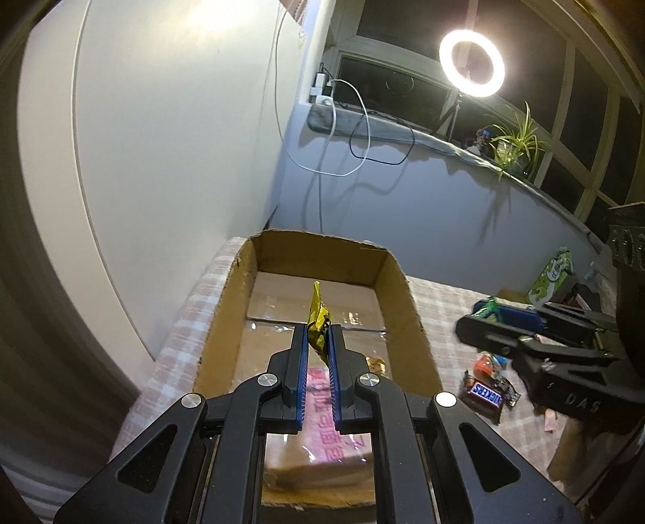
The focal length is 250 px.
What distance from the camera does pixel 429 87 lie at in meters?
1.024

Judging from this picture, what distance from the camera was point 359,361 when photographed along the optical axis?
92 mm

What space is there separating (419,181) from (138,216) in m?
0.707

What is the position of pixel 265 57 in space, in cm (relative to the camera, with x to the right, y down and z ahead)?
(-8.1, -32.5, 27.3)

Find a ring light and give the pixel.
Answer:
(472,63)

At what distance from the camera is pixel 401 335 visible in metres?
0.233

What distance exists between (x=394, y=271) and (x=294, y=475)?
0.741 ft

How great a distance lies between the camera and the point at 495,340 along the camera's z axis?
10.7 centimetres

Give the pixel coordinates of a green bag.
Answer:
[554,274]

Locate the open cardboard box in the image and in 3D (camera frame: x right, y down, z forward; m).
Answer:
(403, 282), at (0.091, 0.016, 0.251)

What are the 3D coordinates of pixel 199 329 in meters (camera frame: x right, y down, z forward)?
(-0.123, 0.064, 0.232)

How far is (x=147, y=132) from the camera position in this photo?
13.0 centimetres

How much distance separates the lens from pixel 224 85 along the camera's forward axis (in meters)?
0.209

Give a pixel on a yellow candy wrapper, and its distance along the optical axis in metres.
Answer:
(317, 323), 0.115 metres

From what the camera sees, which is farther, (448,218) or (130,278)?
(448,218)

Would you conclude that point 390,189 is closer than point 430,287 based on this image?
No

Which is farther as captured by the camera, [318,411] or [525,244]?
[525,244]

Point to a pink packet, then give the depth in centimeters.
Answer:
(331, 435), 13.8 centimeters

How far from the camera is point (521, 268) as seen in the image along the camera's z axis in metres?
0.779

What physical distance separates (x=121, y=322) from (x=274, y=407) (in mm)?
154

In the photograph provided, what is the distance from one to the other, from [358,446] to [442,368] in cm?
16.1

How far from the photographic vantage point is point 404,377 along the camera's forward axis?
20.6 centimetres
